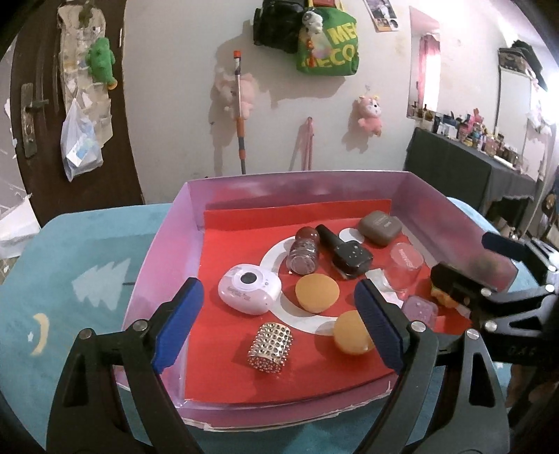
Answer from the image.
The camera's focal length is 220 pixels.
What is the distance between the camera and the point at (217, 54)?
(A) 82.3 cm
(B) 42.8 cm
A
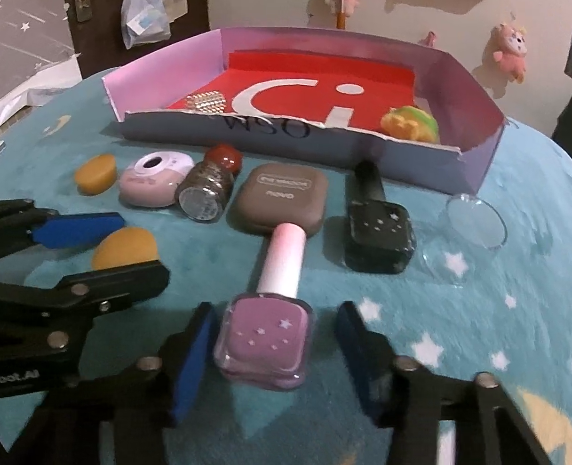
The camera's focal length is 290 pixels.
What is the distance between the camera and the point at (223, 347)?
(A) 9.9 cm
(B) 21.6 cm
A
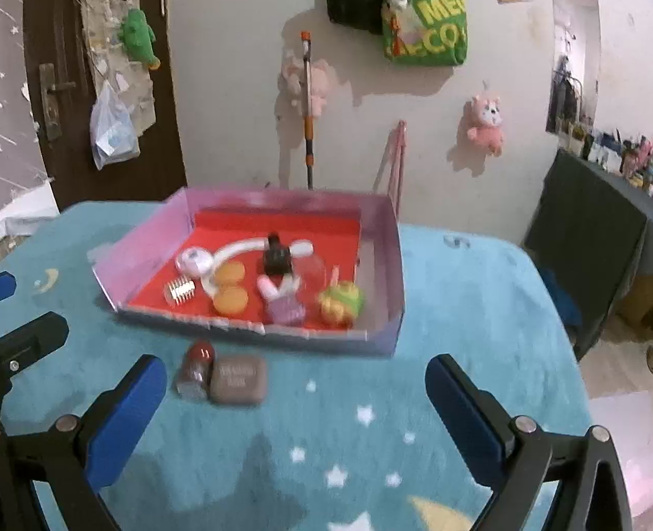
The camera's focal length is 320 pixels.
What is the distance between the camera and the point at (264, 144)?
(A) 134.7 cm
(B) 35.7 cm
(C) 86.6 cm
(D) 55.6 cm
A
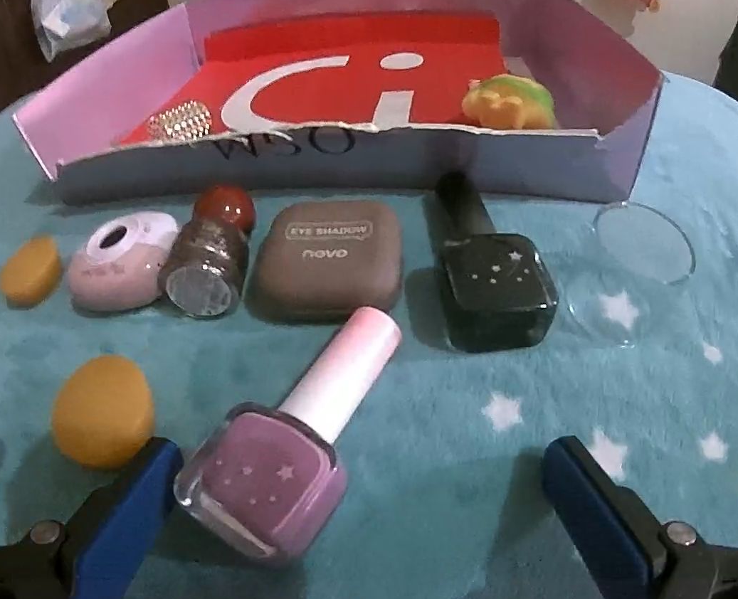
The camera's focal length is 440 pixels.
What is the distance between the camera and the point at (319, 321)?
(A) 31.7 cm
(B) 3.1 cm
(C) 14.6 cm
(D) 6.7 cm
C
